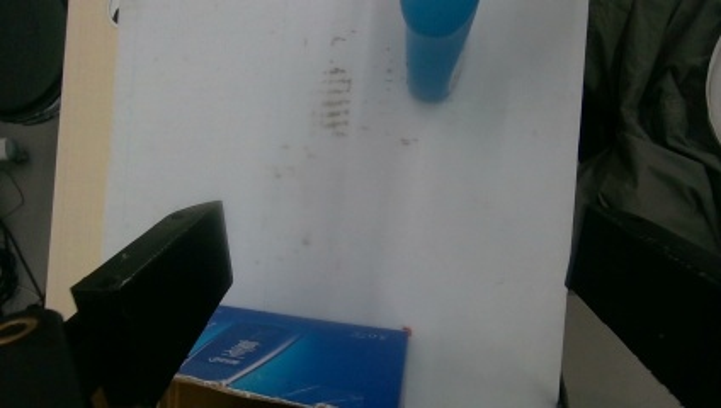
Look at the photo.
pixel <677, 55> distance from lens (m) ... 0.42
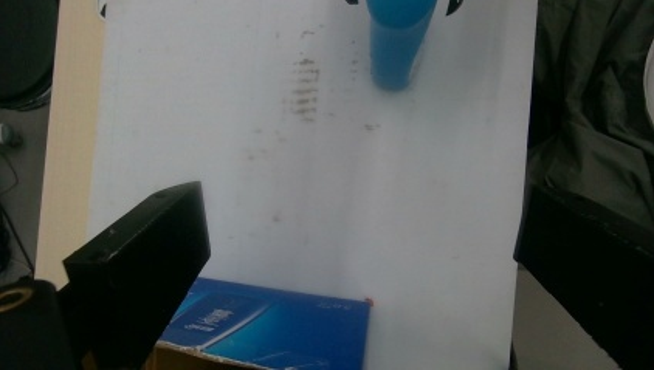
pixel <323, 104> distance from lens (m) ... 0.37
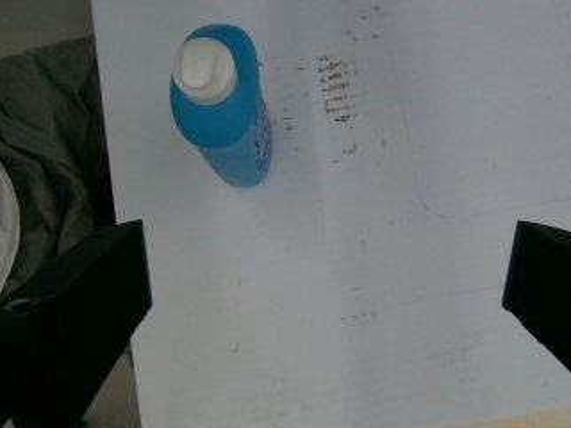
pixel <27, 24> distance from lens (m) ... 1.09
